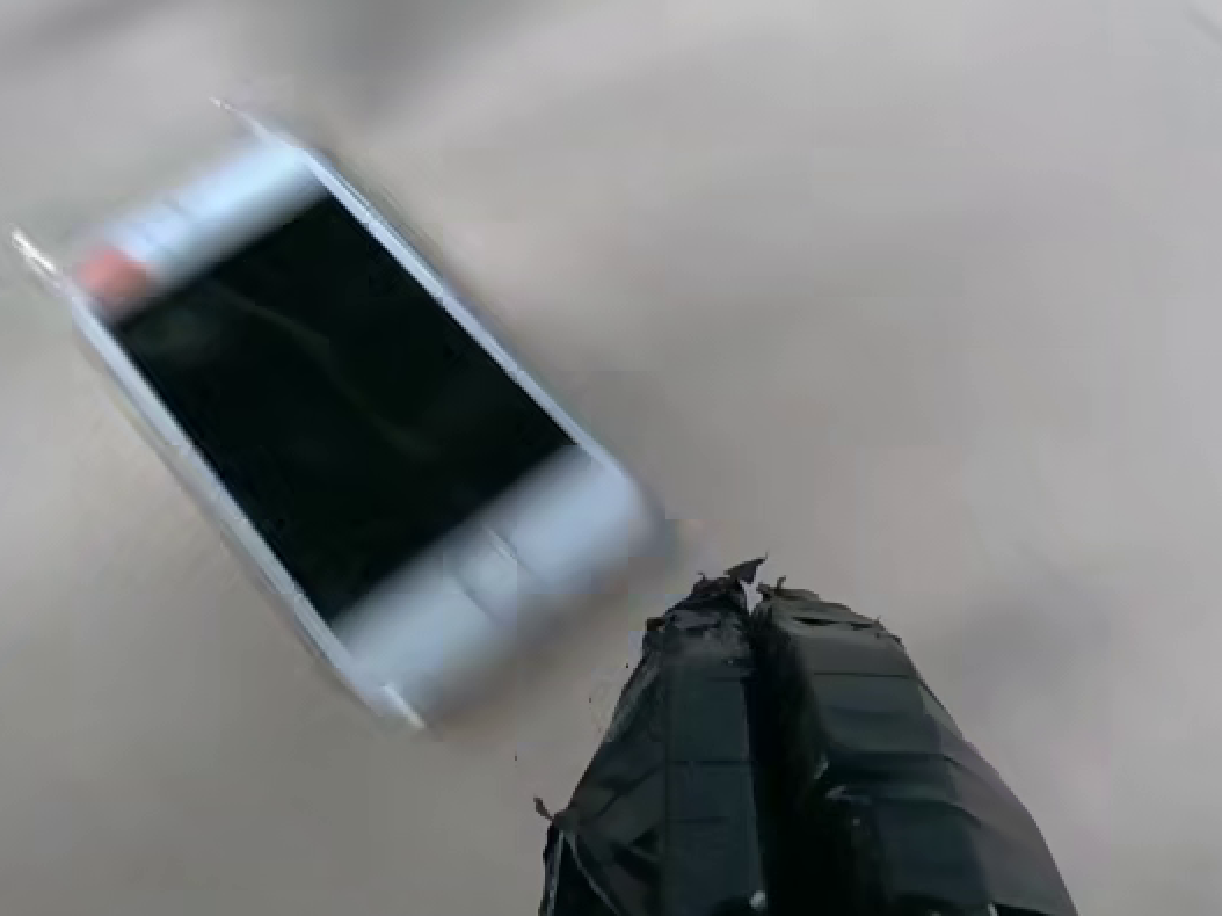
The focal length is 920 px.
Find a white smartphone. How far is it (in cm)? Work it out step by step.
Location: (416, 497)
Endpoints: (216, 516), (473, 313)
Apparent size = √((473 - 216)² + (516 - 313)²) = 328 px
True size ≈ 6.0 cm
Depth = focal length · true size / apparent size = 920 · 6.0 / 328 = 16.8 cm
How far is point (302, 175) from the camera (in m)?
0.187
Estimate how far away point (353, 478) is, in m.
0.162
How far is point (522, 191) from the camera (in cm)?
18.6
